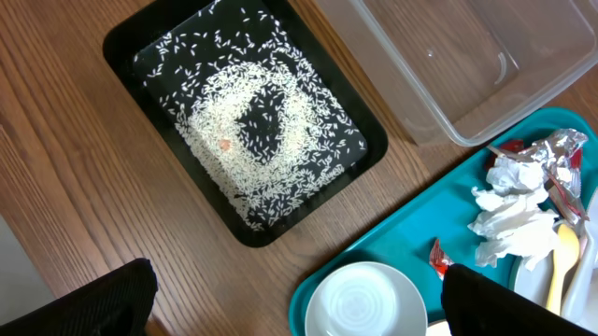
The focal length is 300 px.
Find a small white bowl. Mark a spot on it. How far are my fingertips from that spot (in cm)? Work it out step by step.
Where the fingertips would meet: pixel (296, 276), depth ~ 9.5 cm
Small white bowl: pixel (366, 302), depth ~ 33.9 cm
Forward = object depth - fingertip depth = 33.9 - 9.5 = 24.4 cm
Right of the fingertips ~ 7.6 cm
Down from the fingertips ~ 11.6 cm
Total distance = sqrt(forward**2 + right**2 + down**2) = sqrt(24.4**2 + 7.6**2 + 11.6**2) = 28.1 cm
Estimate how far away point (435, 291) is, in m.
0.345
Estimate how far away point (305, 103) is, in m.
0.348
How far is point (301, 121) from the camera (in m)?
0.347
